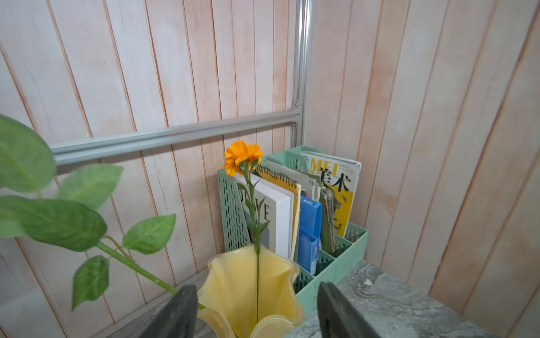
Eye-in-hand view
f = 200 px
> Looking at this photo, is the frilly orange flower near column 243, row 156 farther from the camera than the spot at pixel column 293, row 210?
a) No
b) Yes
a
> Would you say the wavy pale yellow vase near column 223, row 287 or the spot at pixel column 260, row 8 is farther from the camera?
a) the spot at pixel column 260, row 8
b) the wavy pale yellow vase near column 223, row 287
a
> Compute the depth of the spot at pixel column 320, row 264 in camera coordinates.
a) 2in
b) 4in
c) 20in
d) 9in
c
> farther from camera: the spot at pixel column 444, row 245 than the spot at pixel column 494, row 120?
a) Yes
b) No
a
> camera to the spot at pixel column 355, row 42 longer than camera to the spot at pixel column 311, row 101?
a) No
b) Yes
a
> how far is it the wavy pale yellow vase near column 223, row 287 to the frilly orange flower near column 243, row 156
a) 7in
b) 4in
a
